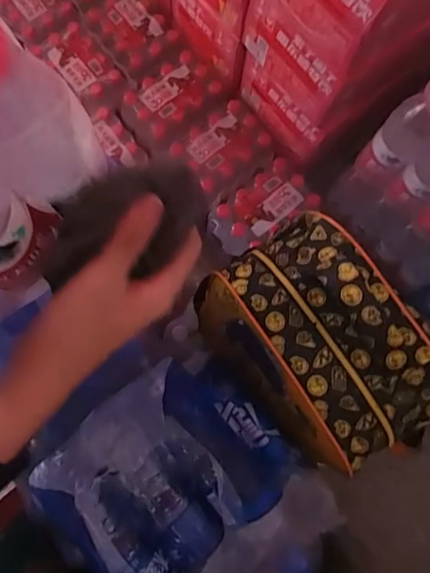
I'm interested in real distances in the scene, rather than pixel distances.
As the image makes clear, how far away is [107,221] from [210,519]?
336mm

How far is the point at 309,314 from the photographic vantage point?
20.36 inches

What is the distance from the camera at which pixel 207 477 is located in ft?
1.577

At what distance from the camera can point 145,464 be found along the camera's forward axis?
46.7 cm

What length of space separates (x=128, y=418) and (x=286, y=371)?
17.0 centimetres

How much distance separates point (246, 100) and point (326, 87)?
1.028 feet

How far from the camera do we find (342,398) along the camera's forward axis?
50.9cm

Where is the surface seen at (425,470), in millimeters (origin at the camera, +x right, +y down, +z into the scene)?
(528, 458, 1281)

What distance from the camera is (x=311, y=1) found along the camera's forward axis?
0.775 m

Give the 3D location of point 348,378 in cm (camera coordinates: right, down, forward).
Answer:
(13.6, 9.2, 50.9)

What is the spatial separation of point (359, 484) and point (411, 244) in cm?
60.9

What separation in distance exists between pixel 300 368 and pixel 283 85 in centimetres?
70.2

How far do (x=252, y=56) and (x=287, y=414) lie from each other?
785 mm

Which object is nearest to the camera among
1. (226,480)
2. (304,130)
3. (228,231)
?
(226,480)

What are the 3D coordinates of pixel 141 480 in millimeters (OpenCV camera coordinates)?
(-71, 185, 477)

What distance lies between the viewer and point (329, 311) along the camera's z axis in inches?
20.22

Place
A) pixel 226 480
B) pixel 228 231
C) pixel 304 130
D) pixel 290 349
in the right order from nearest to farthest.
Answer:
pixel 226 480
pixel 290 349
pixel 304 130
pixel 228 231

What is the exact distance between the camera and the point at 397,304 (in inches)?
20.16

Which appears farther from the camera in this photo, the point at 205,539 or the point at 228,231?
the point at 228,231

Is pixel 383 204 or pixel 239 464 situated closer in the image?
pixel 239 464

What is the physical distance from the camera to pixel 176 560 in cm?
48.4

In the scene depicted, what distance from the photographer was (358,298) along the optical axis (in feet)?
1.556

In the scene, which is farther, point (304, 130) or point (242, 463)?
point (304, 130)
